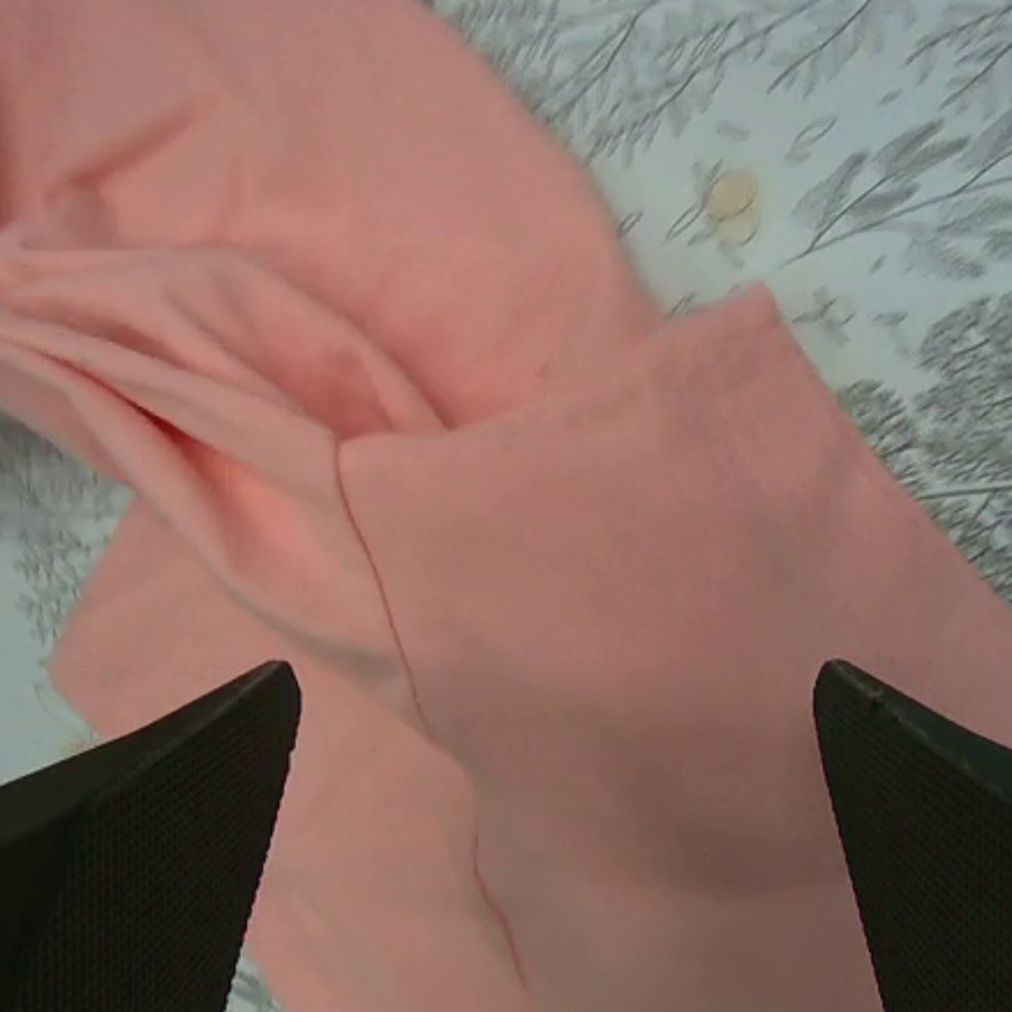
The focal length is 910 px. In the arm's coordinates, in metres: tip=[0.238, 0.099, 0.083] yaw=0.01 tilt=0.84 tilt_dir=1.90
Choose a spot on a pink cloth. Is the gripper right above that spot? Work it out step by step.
Pink cloth: at (557, 537)
Going straight down, the gripper lands at: (648, 626)
Gap right in the picture ≈ -0.021 m
Gap up in the picture ≈ 0.020 m
Picture right, in the arm's axes = (cos(yaw), sin(yaw)) = (cos(0.01), sin(0.01)) = (1.000, 0.010)
Picture up, in the arm's axes = (-sin(yaw), cos(yaw)) = (-0.010, 1.000)
Move = gap right × picture right + gap up × picture up = -0.021 × (1.000, 0.010) + 0.020 × (-0.010, 1.000) = (-0.021, 0.020) m
New position = tip + move = (0.238, 0.099) + (-0.021, 0.020) = (0.217, 0.119) m
Distance to move = √((-0.021)² + 0.020²) = 0.029 m
Lined up (within 0.02 m)? 0.029 ≥ 0.02, so no
